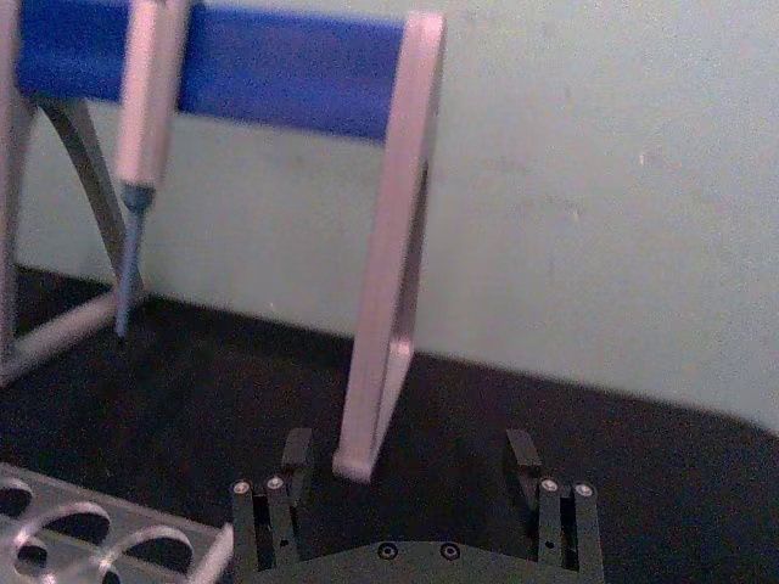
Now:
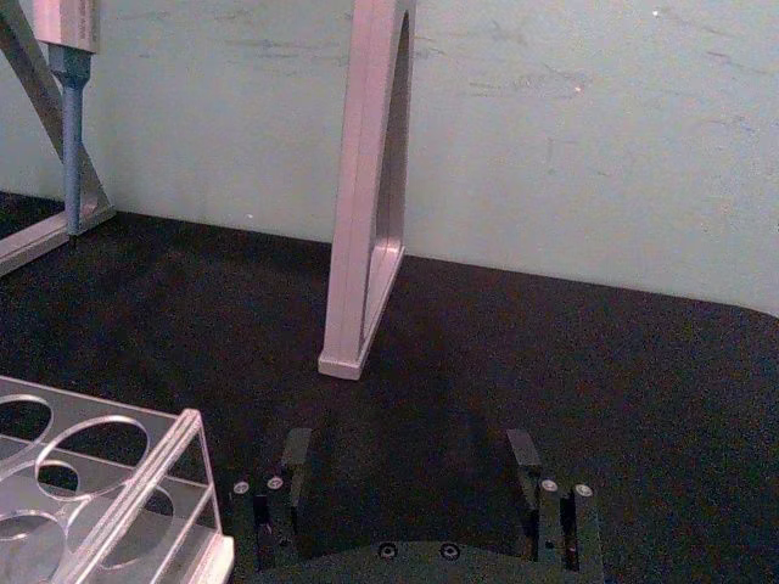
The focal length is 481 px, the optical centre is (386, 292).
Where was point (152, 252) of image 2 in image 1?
[181, 339]
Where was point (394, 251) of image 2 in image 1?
[405, 348]
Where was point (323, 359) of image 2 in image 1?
[337, 457]
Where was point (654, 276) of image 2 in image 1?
[649, 383]
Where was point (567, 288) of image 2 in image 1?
[567, 392]
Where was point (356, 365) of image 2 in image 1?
[366, 468]
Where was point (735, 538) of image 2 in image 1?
out of view
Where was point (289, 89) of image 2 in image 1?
[317, 199]
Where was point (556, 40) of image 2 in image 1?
[557, 174]
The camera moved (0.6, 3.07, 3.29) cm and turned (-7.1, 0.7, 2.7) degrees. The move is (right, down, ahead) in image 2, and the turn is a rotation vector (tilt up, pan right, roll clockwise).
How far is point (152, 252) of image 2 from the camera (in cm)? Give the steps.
Same point in image 1: (181, 339)
Lens distortion: small
Without the rotation = (181, 339) rotated by (7.1, -0.7, -2.7) degrees = (176, 289)
Disparity in y = 289 - 252 = 37 px
Pixels from centre = 289 - 292 = -3 px
Depth = (focal length * move down - pixels from centre * move ahead) / disparity = (481 * 3.07 - (-3) * 3.29) / 37 = (1476.67 - (-9.87)) / 37 = 1486.54 / 37 = 40.2 cm
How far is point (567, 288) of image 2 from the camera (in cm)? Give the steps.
Same point in image 1: (567, 392)
Lens distortion: small
Without the rotation = (567, 392) rotated by (7.1, -0.7, -2.7) degrees = (560, 323)
Disparity in y = 323 - 288 = 35 px
Pixels from centre = 323 - 292 = 31 px
Depth = (focal length * move down - pixels from centre * move ahead) / disparity = (481 * 3.07 - 31 * 3.29) / 35 = (1476.67 - 101.99) / 35 = 1374.68 / 35 = 39.3 cm
